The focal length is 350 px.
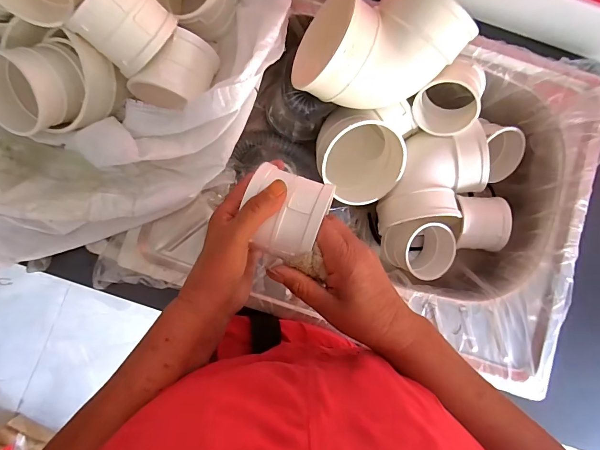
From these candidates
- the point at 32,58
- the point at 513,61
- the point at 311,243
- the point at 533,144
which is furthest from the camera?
the point at 533,144

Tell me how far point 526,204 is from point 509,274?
0.112 metres

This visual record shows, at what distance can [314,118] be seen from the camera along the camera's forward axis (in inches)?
19.79

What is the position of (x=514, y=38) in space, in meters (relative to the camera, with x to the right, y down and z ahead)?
(0.298, -0.260, 0.485)

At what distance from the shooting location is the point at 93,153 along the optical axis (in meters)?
0.357

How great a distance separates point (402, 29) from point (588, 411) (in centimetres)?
58.1

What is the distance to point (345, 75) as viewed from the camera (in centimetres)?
36.9

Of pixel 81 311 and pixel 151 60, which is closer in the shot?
pixel 151 60

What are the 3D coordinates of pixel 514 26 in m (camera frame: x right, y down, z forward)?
(0.291, -0.271, 0.474)

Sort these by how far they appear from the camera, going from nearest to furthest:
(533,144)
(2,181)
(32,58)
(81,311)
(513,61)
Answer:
(32,58) → (2,181) → (513,61) → (533,144) → (81,311)

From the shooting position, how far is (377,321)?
276mm

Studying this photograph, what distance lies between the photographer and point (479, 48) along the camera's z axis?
45.4 cm

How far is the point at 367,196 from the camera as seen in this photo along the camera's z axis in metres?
0.554

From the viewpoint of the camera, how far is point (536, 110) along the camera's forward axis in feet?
1.558

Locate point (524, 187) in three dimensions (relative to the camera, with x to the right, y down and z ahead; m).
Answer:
(0.330, -0.055, 0.516)

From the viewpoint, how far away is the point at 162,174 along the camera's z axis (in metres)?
0.392

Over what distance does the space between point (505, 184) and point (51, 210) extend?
60.7cm

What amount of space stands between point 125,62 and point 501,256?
0.556 meters

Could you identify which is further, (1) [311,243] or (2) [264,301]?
(2) [264,301]

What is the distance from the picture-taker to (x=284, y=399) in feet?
0.740

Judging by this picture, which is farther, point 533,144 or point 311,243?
point 533,144

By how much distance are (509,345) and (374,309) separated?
0.917 ft

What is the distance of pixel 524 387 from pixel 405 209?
0.258m
